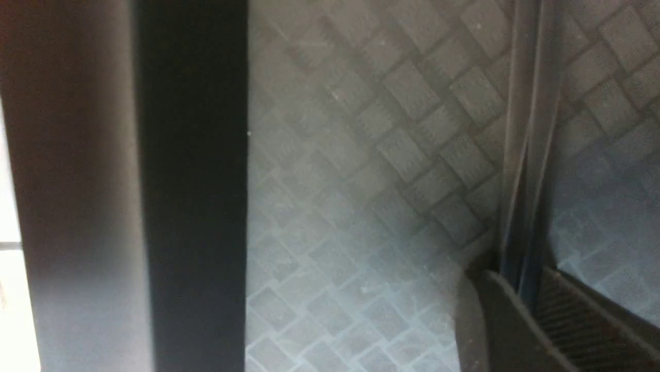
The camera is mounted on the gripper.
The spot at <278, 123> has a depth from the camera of 104 millimetres.
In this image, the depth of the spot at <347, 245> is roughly 114 millimetres.
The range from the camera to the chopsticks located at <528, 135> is 104 millimetres.
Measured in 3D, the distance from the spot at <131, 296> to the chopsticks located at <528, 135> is 90 millimetres.
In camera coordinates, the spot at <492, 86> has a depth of 101 millimetres.
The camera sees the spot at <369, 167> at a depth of 107 millimetres.
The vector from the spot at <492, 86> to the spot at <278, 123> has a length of 47 millimetres.
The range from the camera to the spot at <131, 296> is 93 millimetres.
